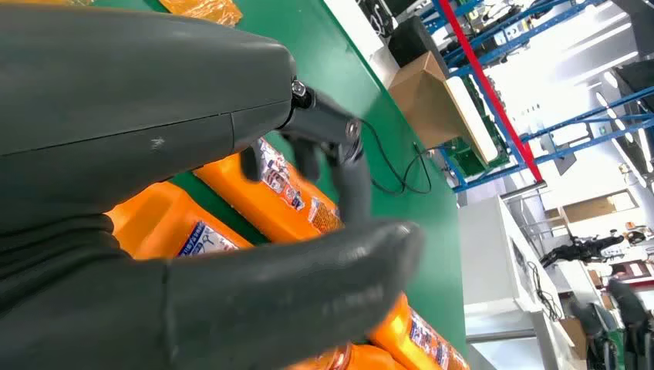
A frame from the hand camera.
nearer of pixel 417,48 and pixel 267,186: pixel 267,186
nearer of pixel 266,202 and pixel 385,337: pixel 266,202
